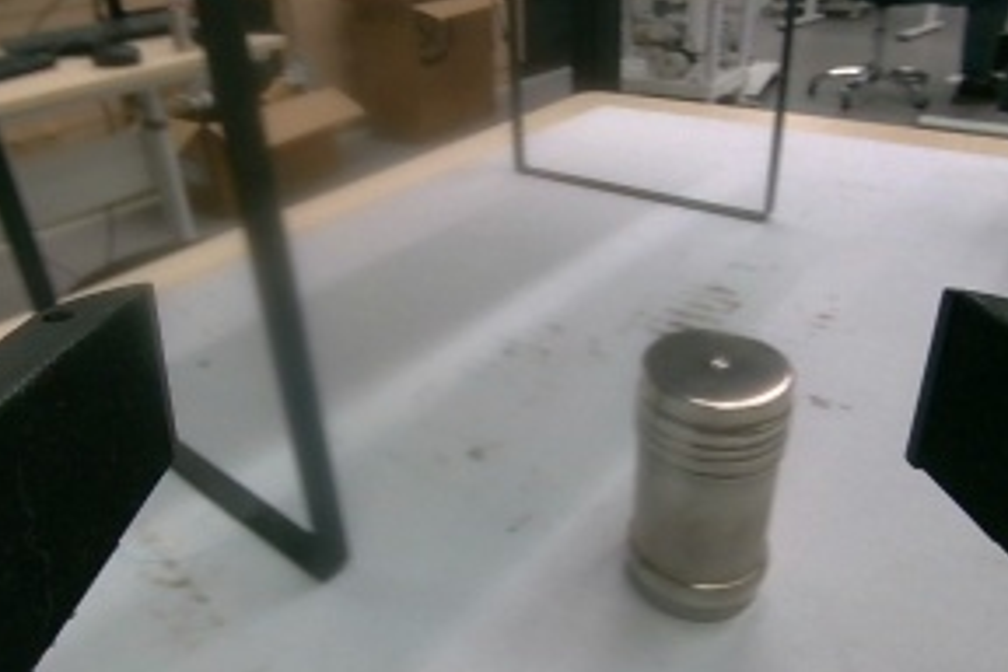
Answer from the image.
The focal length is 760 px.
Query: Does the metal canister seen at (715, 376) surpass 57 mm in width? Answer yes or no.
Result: no
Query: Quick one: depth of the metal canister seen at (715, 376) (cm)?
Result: ~19.9 cm
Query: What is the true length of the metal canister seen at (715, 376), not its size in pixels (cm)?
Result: ~8.4 cm
